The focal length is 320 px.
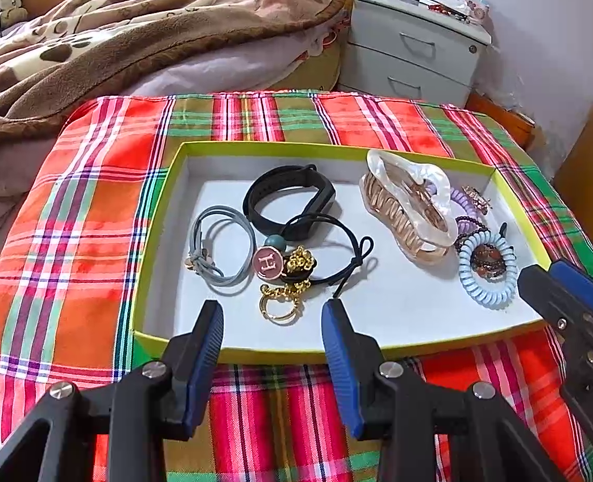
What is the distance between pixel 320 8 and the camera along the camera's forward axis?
659 millimetres

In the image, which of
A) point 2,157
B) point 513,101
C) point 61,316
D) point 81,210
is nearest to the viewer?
point 61,316

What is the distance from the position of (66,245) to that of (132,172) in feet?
0.273

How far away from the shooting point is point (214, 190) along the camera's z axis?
0.232 meters

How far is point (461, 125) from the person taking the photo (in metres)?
0.357

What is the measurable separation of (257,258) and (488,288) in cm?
17.2

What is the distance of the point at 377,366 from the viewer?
82 millimetres

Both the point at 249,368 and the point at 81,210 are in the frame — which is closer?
the point at 249,368

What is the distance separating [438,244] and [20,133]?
453 mm

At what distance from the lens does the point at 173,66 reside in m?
0.423

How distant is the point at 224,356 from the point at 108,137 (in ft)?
0.782

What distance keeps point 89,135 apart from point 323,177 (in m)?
0.234

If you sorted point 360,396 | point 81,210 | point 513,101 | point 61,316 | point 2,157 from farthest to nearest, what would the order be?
point 513,101
point 2,157
point 81,210
point 61,316
point 360,396

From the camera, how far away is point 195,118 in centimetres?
28.5

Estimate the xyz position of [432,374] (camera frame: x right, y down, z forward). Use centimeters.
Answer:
(8.1, 7.8, 16.5)

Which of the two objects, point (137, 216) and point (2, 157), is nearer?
point (137, 216)

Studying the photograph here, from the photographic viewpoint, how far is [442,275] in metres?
0.209

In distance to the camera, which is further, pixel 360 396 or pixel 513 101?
pixel 513 101

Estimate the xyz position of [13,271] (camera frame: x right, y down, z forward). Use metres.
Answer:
(-0.198, 0.025, 0.160)

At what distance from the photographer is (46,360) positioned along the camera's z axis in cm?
13.3

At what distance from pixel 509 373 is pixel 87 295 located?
28.0 cm

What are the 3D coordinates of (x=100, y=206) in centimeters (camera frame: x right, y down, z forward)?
(-14.8, -2.5, 20.8)

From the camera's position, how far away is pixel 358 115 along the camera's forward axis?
321 mm
